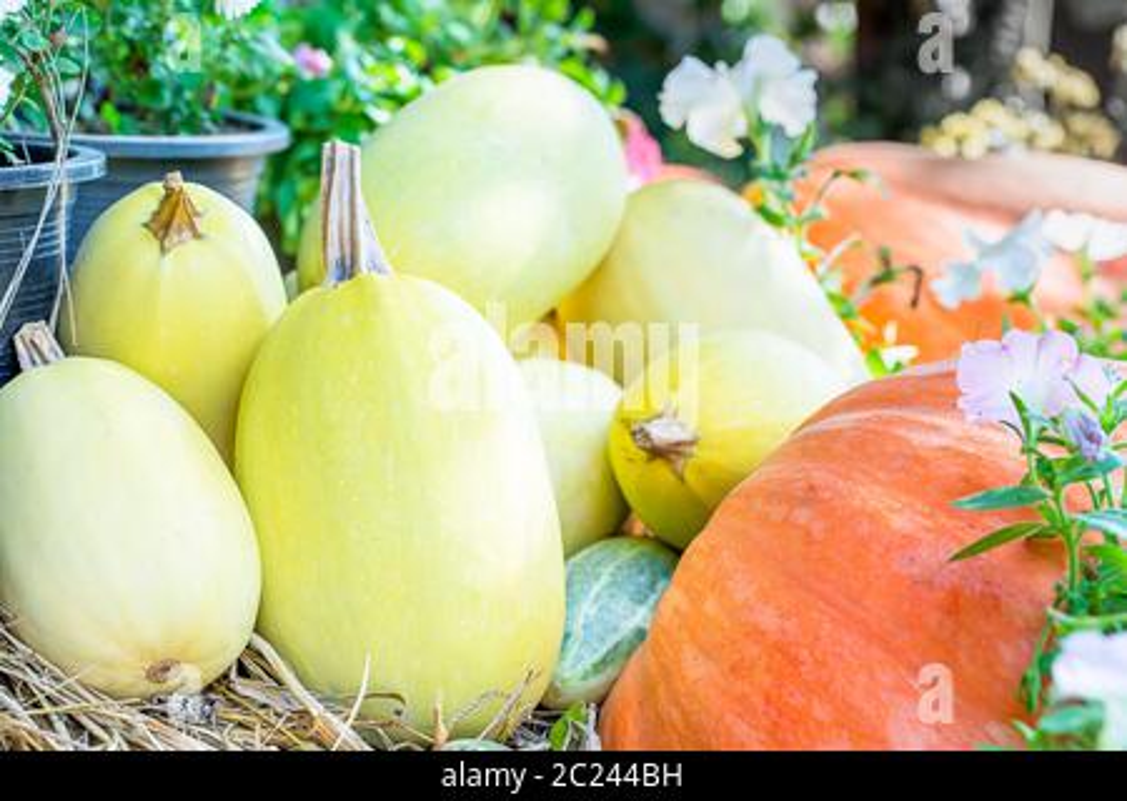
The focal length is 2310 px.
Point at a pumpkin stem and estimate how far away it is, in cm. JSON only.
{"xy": [346, 219], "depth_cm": 113.9}
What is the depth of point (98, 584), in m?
1.026
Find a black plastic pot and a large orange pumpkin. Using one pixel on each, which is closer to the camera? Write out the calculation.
Black plastic pot: at (184, 156), depth ≈ 131.5 cm
Large orange pumpkin: at (850, 594), depth ≈ 101.3 cm
Compare the depths: 101.3 < 131.5
Answer: large orange pumpkin
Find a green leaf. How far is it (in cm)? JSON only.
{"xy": [1000, 539], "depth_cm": 95.9}
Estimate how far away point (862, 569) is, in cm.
101.8
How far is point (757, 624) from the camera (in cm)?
102.5
